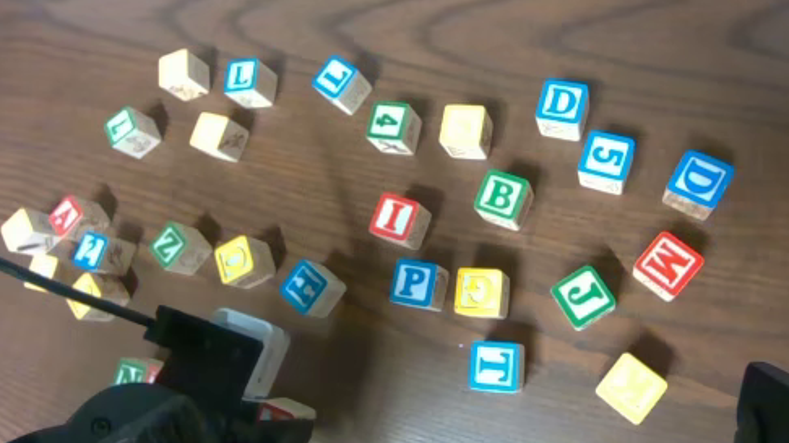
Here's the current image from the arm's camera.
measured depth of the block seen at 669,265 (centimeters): 31
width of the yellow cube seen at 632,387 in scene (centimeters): 3
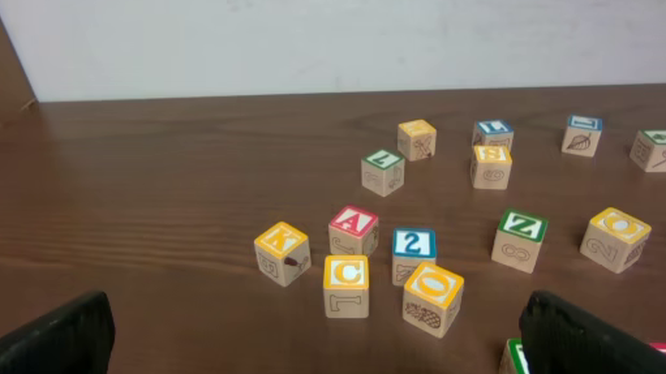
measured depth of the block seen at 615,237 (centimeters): 29
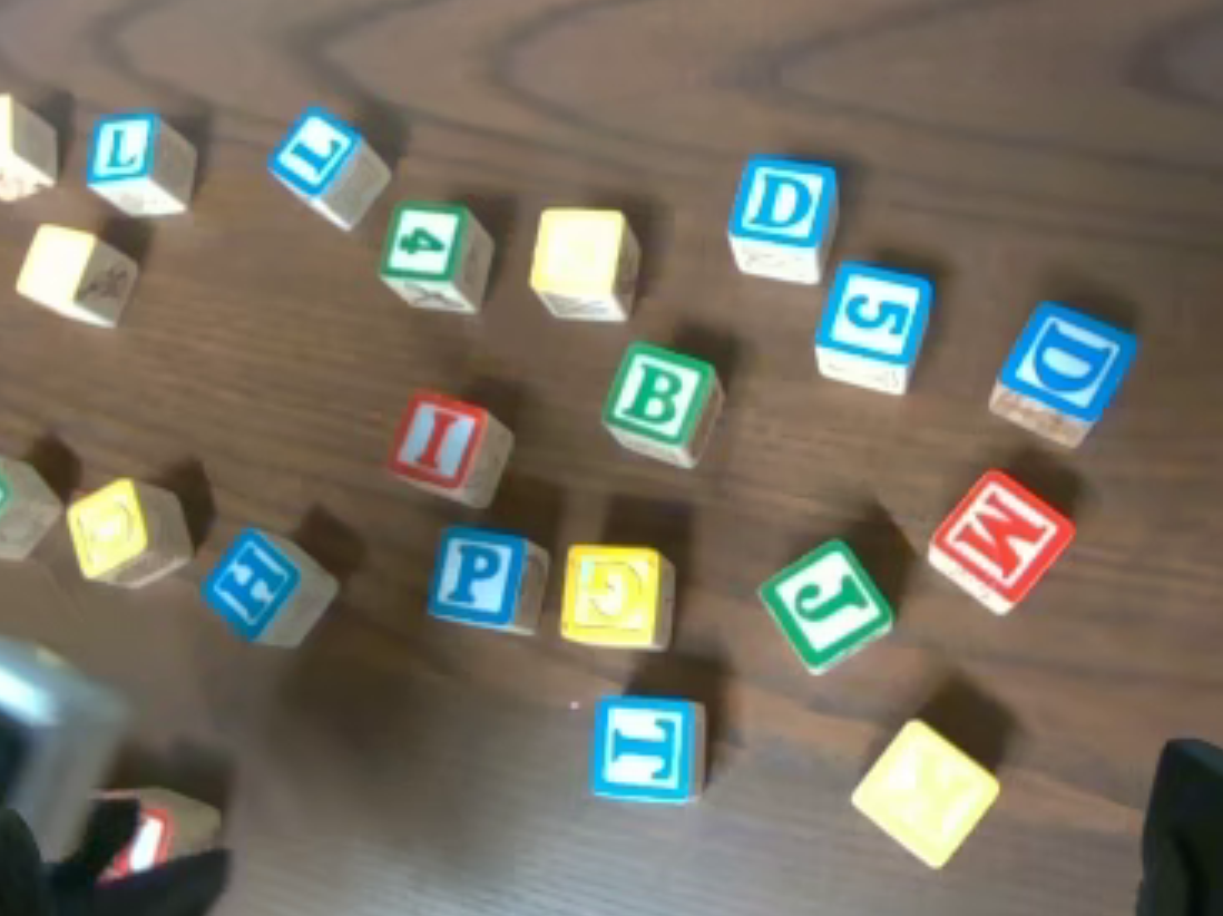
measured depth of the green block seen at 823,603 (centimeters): 33
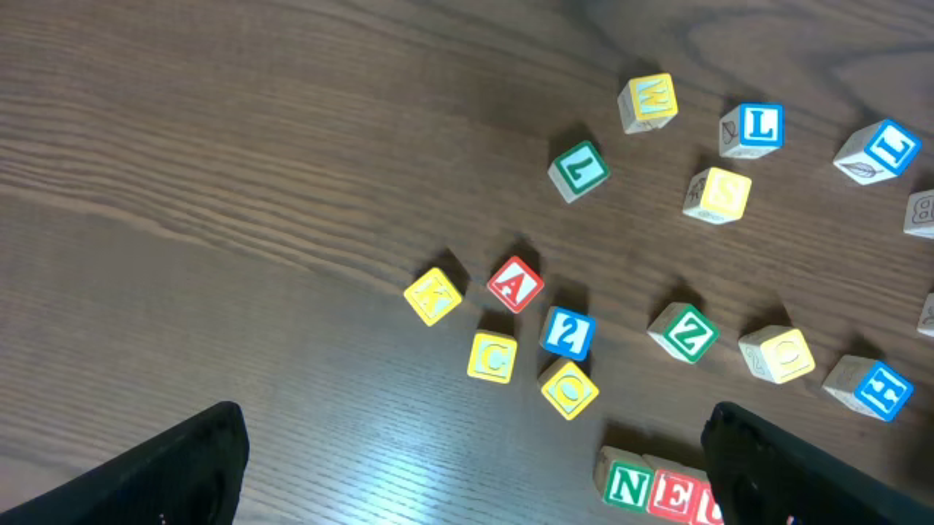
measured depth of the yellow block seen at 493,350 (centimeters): 32
